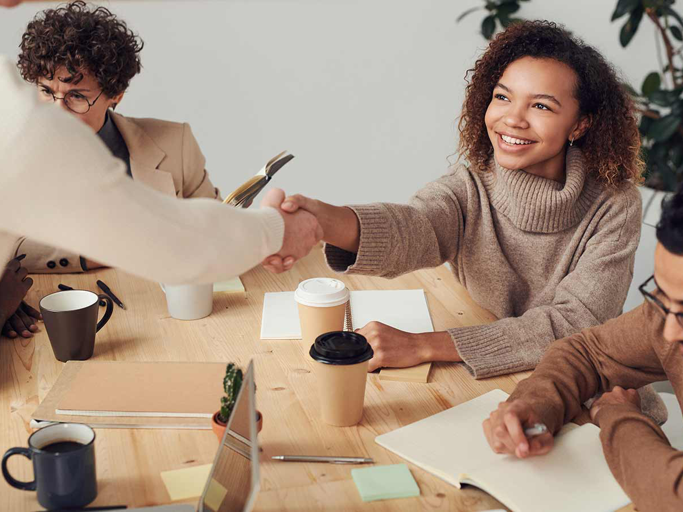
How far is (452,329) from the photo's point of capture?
4.61 ft

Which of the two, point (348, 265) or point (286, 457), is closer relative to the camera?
point (286, 457)

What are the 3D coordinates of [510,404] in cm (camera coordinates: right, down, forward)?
(25, 22, 115)

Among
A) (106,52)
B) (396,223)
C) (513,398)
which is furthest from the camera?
(106,52)

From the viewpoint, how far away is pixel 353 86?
150 inches

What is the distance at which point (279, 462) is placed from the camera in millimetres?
1089

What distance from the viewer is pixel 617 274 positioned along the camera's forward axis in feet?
5.15

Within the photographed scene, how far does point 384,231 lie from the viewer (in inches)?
60.5

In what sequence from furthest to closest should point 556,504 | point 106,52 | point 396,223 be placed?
point 106,52, point 396,223, point 556,504

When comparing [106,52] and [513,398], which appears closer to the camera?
[513,398]

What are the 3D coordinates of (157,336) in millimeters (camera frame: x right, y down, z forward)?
(-343, 150, 1478)

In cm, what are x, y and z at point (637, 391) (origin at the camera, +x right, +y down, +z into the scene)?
(53, 24, 142)

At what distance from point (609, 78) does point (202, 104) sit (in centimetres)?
234

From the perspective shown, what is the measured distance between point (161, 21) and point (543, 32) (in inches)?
89.5

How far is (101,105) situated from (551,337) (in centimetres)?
131

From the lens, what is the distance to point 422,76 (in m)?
3.87

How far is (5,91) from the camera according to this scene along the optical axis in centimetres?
76

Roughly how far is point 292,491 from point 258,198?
301 cm

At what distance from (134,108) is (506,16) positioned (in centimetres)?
172

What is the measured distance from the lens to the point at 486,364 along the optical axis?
1343 mm

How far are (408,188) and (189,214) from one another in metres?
3.18

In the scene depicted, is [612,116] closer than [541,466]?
No

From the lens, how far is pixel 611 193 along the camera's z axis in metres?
1.65
